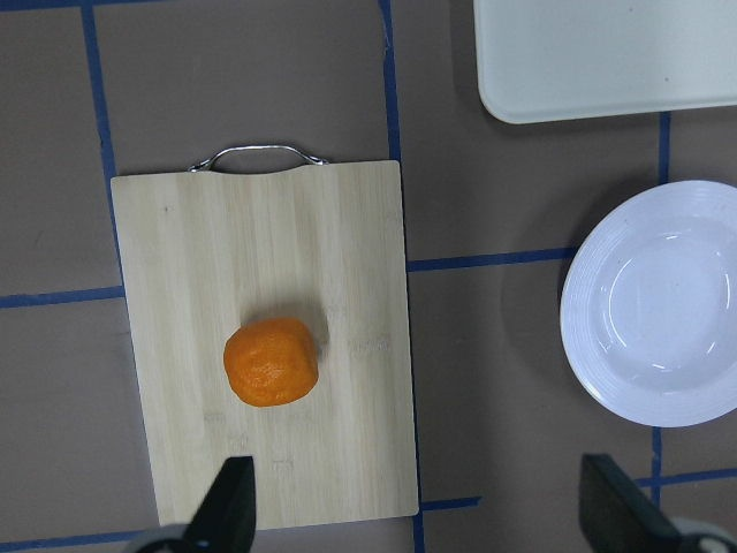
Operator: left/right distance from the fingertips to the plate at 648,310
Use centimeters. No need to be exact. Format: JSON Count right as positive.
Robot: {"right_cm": 24}
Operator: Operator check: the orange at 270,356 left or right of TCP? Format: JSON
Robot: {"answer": "left"}
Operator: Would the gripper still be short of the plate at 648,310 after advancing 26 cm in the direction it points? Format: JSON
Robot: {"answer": true}
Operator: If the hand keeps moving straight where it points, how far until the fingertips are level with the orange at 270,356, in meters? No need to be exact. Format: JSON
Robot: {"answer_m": 0.25}
